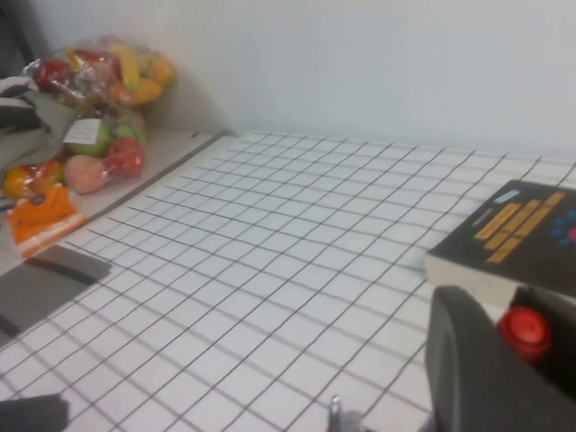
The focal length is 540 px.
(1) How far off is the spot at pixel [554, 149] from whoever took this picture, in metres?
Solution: The camera is 0.749 metres from the spot at pixel [554, 149].
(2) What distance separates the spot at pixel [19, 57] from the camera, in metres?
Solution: Close to 1.630 metres.
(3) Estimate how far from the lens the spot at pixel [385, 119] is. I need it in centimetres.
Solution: Somewhere near 90.7 centimetres.
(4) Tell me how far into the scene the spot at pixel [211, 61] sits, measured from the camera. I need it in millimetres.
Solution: Depth: 1124 millimetres.
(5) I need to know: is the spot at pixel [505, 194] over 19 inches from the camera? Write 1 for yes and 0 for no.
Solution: 1
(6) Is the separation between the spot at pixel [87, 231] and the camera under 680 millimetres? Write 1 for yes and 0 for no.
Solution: 0
